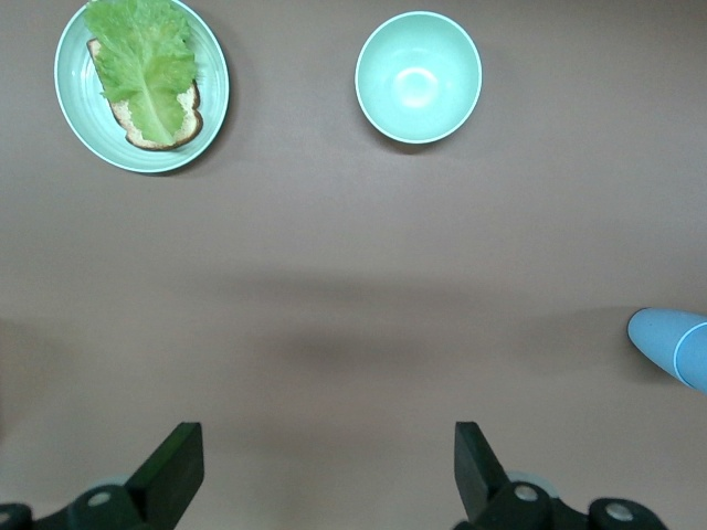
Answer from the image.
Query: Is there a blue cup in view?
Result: Yes
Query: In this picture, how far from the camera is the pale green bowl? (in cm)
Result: 49.3 cm
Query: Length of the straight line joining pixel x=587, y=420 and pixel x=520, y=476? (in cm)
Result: 12.0 cm
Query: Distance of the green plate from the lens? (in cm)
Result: 49.3 cm
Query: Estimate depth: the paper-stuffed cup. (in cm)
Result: Not in frame
